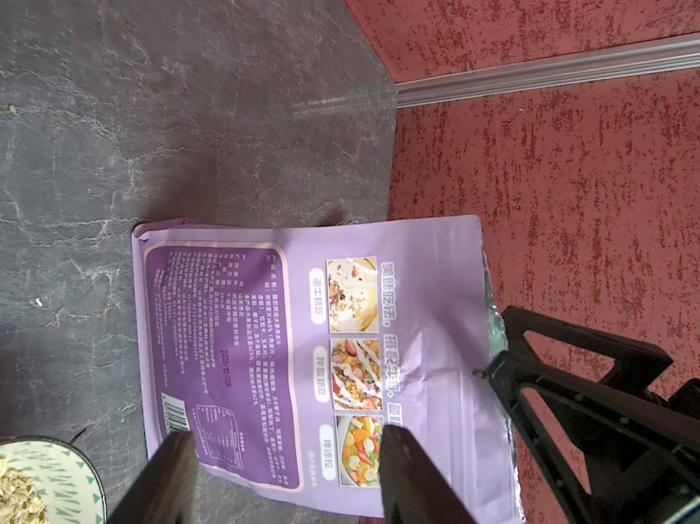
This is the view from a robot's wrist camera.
<question>Looking at the image, is the pouch at (310, 359) situated on the gripper's left or right? Format: JSON</question>
<answer>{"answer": "right"}</answer>
<question>Along the approach direction, how far is the pouch at (310, 359) past the fingertips? Report lengths in inches. Format: JSON</question>
<answer>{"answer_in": 4.6}</answer>
